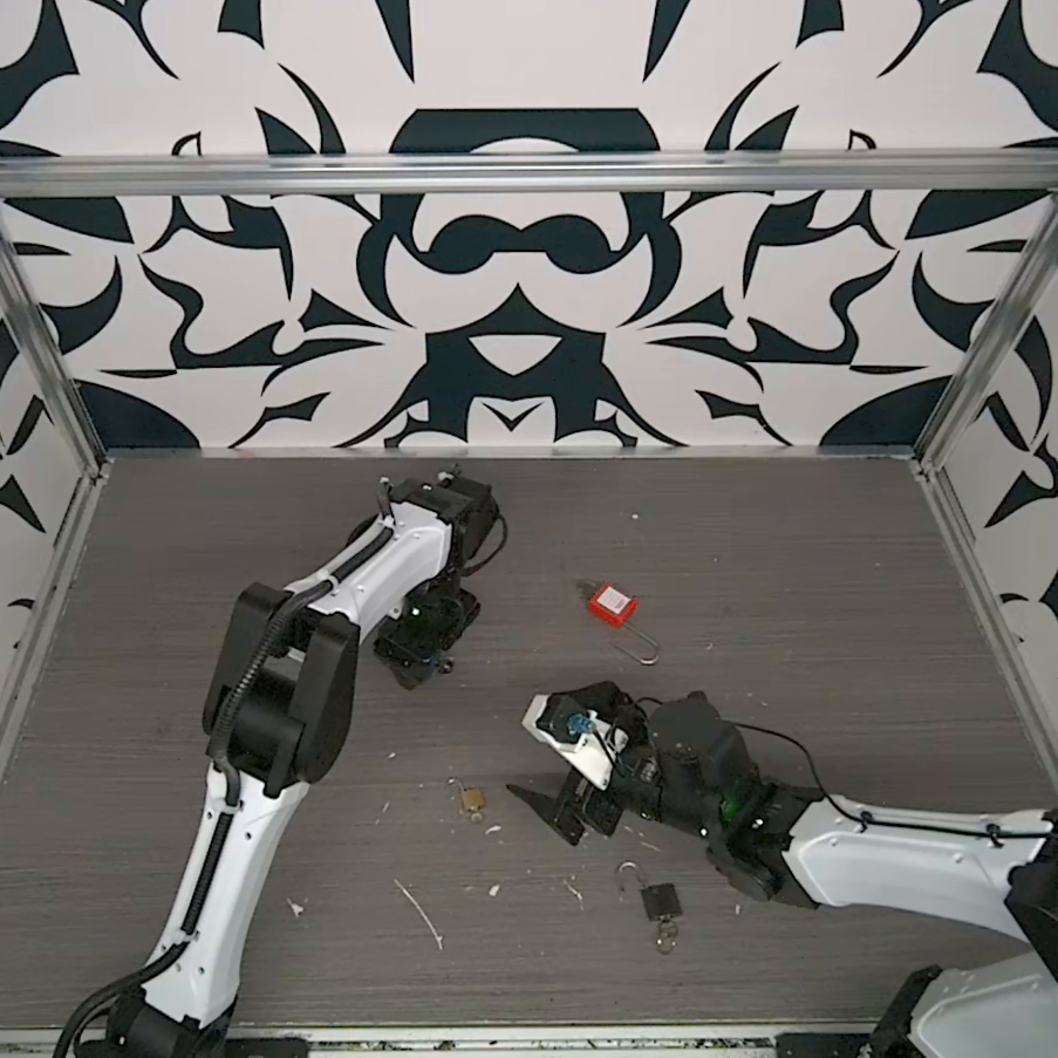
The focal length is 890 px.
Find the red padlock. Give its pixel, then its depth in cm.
(609, 602), 106.4 cm
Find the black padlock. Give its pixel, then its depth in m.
(663, 905), 0.851 m
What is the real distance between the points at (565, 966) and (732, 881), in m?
0.23
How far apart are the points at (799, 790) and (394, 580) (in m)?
0.35
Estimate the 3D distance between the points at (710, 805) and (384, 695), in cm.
43.2
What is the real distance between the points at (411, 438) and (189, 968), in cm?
78.5
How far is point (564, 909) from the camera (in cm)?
85.6
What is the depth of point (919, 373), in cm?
118.5
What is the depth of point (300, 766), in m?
0.63
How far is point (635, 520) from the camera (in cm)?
117.9
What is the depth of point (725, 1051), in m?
0.78
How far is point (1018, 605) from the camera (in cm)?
111.4
